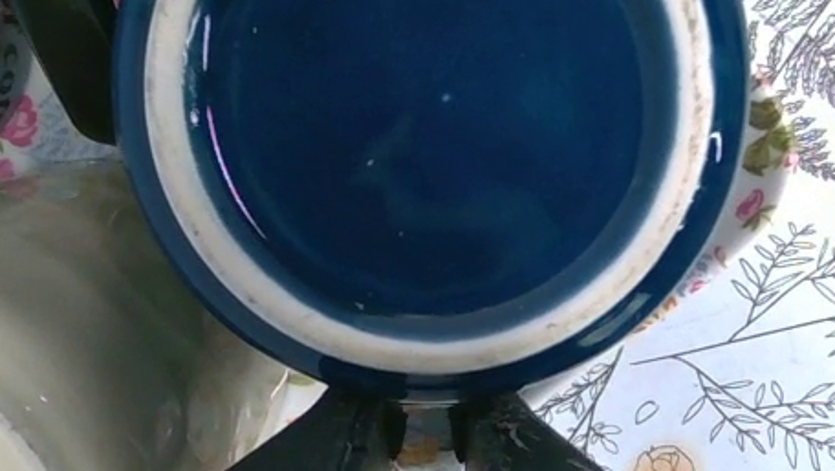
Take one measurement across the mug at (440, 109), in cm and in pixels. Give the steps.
Real size ≈ 7.9 cm
Endpoints: (114, 109), (746, 109)
Size in pixels = 746 − 114 = 632 px
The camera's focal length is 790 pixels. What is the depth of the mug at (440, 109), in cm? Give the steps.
Depth = focal length × real size / size in pixels = 790 × 7.9 / 632 = 9.9 cm
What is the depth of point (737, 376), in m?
0.20
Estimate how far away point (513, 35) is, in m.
0.10
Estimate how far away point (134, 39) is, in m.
0.10
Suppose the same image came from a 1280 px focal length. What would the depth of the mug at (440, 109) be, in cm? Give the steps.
Depth = focal length × real size / size in pixels = 1280 × 7.9 / 632 = 16.0 cm
